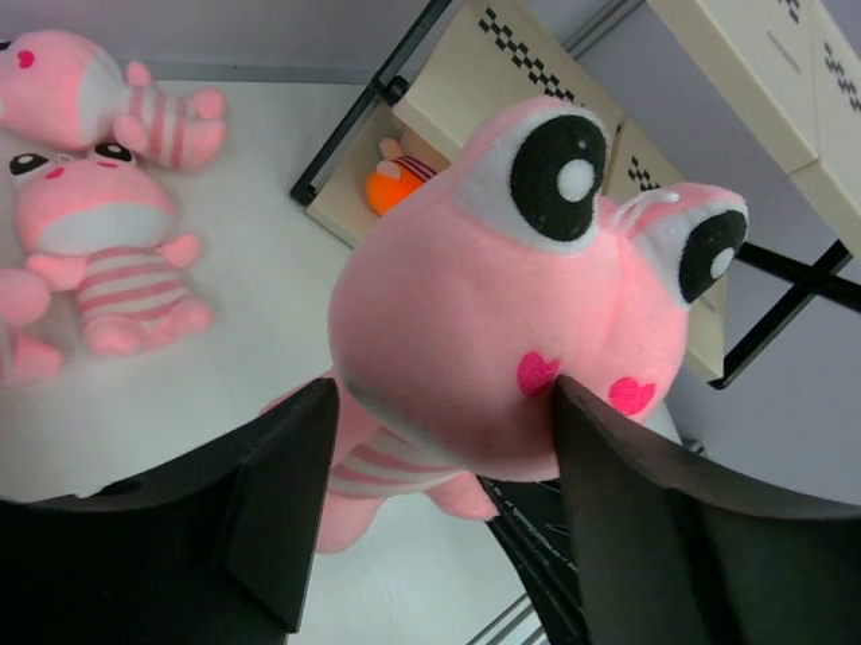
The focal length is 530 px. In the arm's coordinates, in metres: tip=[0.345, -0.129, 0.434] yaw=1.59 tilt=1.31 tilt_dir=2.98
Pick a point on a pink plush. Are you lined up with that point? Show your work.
Pink plush: pixel (28, 362)
Spot straight below the gripper: (440, 390)
Gap right in the picture ≈ -0.142 m
Gap up in the picture ≈ 0.084 m
Picture right, in the arm's axes = (cos(yaw), sin(yaw)) = (cos(1.59), sin(1.59)) = (-0.019, 1.000)
Picture up, in the arm's axes = (-sin(yaw), cos(yaw)) = (-1.000, -0.019)
Move = gap right · picture right + gap up · picture up = -0.142 · (-0.019, 1.000) + 0.084 · (-1.000, -0.019) = (-0.081, -0.144) m
Target = tip + move = (0.345, -0.129) + (-0.081, -0.144) = (0.264, -0.273) m
Length of the move = √((-0.081)² + (-0.144)²) = 0.165 m
Lined up (within 0.02 m)? 0.165 ≥ 0.02, so no
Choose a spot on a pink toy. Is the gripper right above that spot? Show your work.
Pink toy: pixel (94, 221)
Spot straight below the gripper: (440, 390)
Gap right in the picture ≈ -0.123 m
Gap up in the picture ≈ 0.195 m
Picture right, in the arm's axes = (cos(yaw), sin(yaw)) = (cos(1.59), sin(1.59)) = (-0.019, 1.000)
Picture up, in the arm's axes = (-sin(yaw), cos(yaw)) = (-1.000, -0.019)
Move = gap right · picture right + gap up · picture up = -0.123 · (-0.019, 1.000) + 0.195 · (-1.000, -0.019) = (-0.193, -0.127) m
Target = tip + move = (0.345, -0.129) + (-0.193, -0.127) = (0.152, -0.256) m
Length of the move = √((-0.193)² + (-0.127)²) = 0.231 m
Lined up (within 0.02 m)? 0.231 ≥ 0.02, so no
